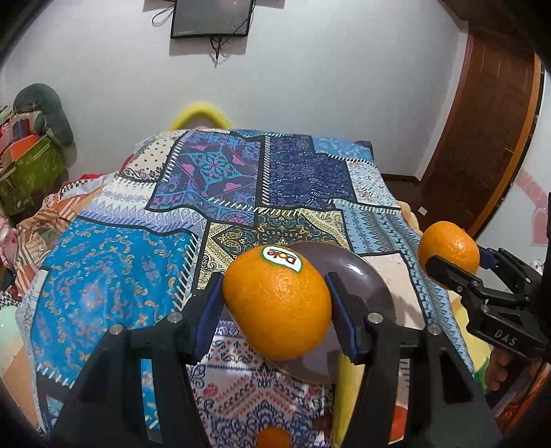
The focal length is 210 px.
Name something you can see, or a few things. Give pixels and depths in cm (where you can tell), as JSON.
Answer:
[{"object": "small orange fruit", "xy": [273, 437]}, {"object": "patchwork blanket", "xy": [120, 275], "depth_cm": 19.4}, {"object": "yellow fruit", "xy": [344, 396], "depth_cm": 13.0}, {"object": "wooden door", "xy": [481, 138]}, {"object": "dark purple plate", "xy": [362, 275], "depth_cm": 27.4}, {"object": "Dole sticker", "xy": [282, 258], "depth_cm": 10.5}]

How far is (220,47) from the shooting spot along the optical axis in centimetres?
79.3

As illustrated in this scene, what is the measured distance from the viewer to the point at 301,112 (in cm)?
118.5

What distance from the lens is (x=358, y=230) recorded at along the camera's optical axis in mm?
372

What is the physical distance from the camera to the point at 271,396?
157 millimetres

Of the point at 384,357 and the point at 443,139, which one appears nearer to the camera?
the point at 384,357

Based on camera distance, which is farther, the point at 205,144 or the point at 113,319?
the point at 205,144

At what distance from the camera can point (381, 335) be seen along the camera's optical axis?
0.203 feet

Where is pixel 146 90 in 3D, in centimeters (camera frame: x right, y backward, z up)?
(-70.2, -81.7, 71.2)

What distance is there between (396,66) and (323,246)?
1572 millimetres

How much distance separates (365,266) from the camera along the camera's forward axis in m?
0.278

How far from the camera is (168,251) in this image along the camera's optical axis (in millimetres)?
255

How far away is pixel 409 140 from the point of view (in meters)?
1.531

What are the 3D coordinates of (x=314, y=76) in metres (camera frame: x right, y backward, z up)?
(0.225, -1.027, 0.863)

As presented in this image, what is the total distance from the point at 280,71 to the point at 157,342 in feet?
4.182

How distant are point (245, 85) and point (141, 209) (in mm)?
1010

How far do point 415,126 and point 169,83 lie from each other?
189.5 centimetres

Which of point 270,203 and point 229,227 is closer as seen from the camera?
point 229,227
